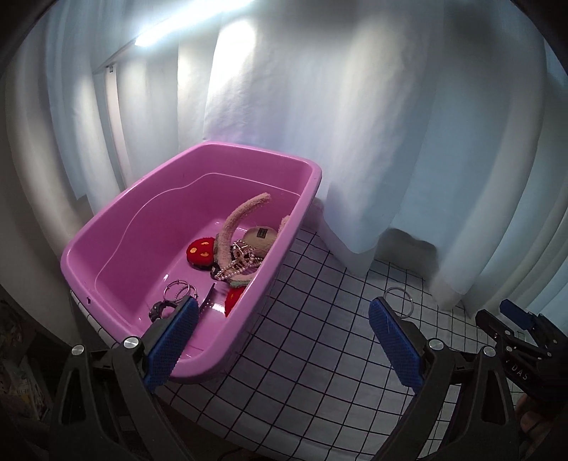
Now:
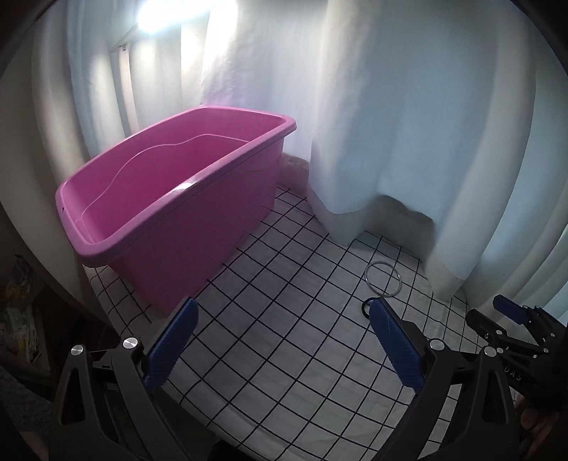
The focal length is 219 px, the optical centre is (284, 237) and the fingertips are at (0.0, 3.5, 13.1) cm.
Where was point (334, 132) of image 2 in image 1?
[365, 183]
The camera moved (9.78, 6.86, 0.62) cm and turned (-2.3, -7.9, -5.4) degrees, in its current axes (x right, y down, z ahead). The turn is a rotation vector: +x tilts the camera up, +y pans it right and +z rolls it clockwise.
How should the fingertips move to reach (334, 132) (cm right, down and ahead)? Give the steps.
Match in image 1: (365, 183)
Lens distortion: noticeable, but triangulation still works here
With the camera's turn undone = (365, 183) rotated by (2.3, 7.9, 5.4) degrees = (408, 180)
Disparity in x = 408 - 334 = 74 px
Pixels from centre = 408 - 284 = 124 px
Depth = (focal length · move right - pixels from centre · move ahead) / disparity = (219 · 9.78 - 124 · 0.62) / 74 = (2141.82 - 76.88) / 74 = 2064.94 / 74 = 27.9 cm
Right of the camera ≈ 7.1 cm
Down from the camera ≈ -15.0 cm
From the fingertips = (right, down, depth) - fingertips = (7.1, -15.0, 27.9) - (0.0, 3.5, 13.1) = (7.1, -18.5, 14.8) cm
Between the fingers? no
